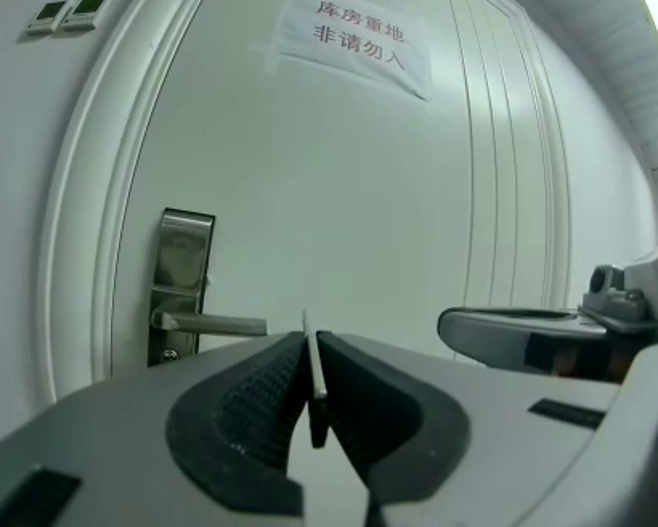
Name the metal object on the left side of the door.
a door handle
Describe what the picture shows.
A robot gripper with black fingers is in front of a pale door that has a metal handle on the left and a paper sign with red Chinese writing at the top.
Guess how far point (461, 346) is from the lens. Give it in mm.
159 mm
Is point (434, 167) at a shallower depth than point (145, 280)? Return a boolean.
false
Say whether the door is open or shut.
shut
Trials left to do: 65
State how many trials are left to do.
There are 65 trials left to do.
distance from camera to the paper sign @ (355, 40) (mm)?
330 mm
